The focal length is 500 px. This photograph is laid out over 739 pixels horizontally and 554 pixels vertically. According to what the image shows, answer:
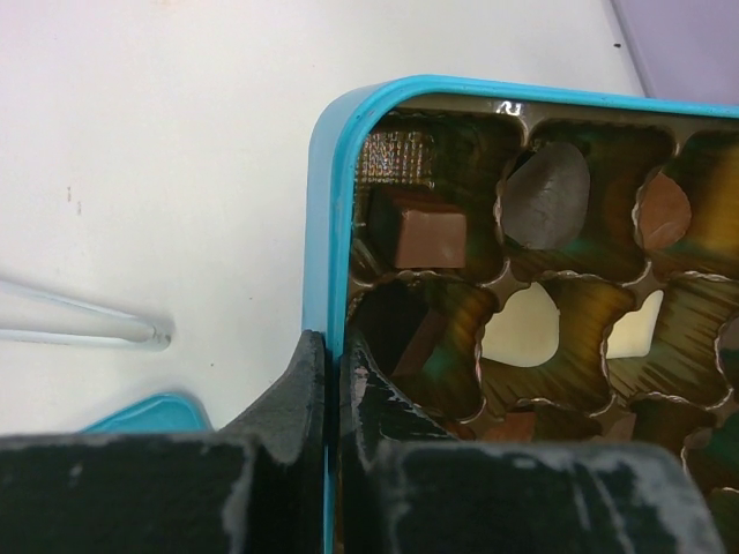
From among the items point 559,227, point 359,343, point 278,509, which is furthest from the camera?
point 559,227

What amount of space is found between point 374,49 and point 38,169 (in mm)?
280

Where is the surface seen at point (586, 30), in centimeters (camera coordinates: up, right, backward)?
(18.5, 16.2, -38.1)

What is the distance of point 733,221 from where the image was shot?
170mm

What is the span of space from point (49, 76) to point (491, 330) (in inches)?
17.08

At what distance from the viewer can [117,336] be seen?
32.6 cm

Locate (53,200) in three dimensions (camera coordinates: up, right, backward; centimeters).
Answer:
(5.8, -24.1, -36.5)

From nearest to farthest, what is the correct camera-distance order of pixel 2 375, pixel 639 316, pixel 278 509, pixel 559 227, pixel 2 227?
pixel 278 509
pixel 559 227
pixel 639 316
pixel 2 375
pixel 2 227

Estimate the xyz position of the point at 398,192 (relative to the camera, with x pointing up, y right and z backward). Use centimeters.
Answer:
(2.5, 0.8, -14.8)

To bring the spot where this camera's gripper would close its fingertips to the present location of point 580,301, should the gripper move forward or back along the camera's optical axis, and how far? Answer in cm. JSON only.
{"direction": "forward", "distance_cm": 2.2}

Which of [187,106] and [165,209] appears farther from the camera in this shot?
[187,106]

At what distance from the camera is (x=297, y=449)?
67mm

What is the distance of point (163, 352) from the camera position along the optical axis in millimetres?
321

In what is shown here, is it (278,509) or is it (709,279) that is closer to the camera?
(278,509)

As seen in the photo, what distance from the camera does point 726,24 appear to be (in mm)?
371

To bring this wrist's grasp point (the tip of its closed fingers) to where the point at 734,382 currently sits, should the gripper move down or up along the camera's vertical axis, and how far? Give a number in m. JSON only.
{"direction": "down", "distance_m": 0.019}

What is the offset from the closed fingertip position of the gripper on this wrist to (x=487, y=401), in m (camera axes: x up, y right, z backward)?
(-0.021, 0.048, -0.016)

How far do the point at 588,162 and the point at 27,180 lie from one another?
400mm

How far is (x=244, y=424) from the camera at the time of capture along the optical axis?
81 millimetres

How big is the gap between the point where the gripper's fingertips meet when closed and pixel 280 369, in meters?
0.176

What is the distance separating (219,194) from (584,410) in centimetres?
28.0

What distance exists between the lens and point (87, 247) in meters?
0.350

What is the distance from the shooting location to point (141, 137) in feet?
1.239

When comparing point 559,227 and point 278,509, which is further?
point 559,227

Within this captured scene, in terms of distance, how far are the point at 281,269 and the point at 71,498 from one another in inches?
12.15

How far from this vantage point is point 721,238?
6.84 inches

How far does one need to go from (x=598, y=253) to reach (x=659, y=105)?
53 mm
